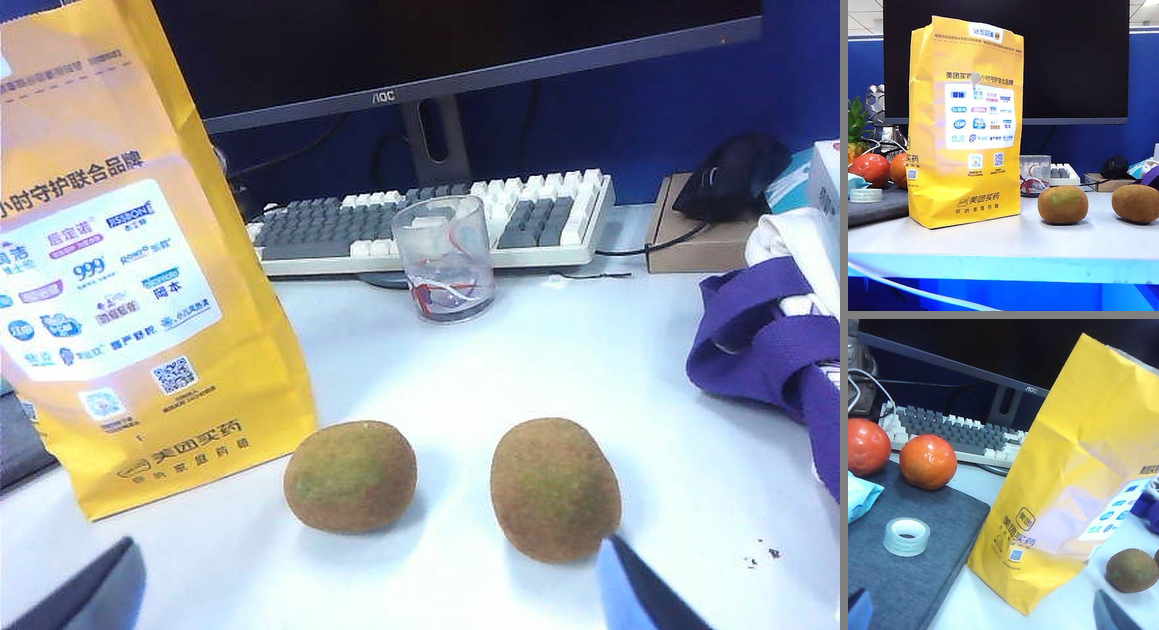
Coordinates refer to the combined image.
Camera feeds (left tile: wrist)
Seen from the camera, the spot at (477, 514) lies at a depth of 31.9 cm.
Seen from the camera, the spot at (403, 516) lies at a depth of 32.9 cm.
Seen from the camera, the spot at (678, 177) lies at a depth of 61.7 cm.
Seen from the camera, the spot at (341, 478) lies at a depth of 30.2 cm.
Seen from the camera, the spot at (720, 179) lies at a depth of 49.0 cm.
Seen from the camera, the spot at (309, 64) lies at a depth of 56.7 cm.
